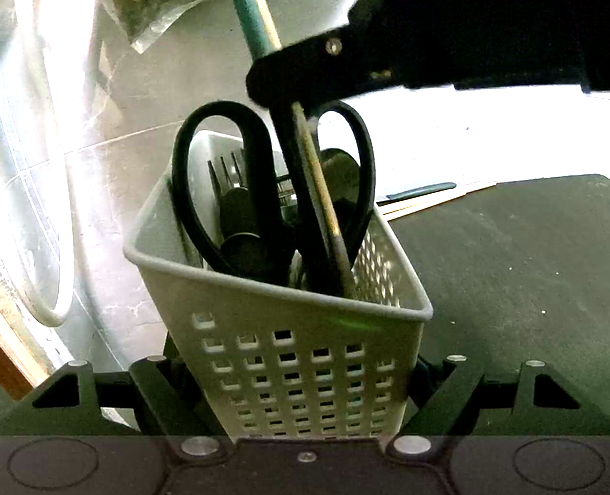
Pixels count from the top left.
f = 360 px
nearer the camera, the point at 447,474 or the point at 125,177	point at 447,474
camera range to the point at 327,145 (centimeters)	42.7
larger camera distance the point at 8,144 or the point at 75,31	point at 8,144
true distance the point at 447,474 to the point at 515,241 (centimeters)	37.0
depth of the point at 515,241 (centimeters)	35.0
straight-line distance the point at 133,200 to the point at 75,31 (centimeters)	23.5
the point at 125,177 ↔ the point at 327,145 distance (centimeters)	25.7
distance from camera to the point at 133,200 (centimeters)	43.1
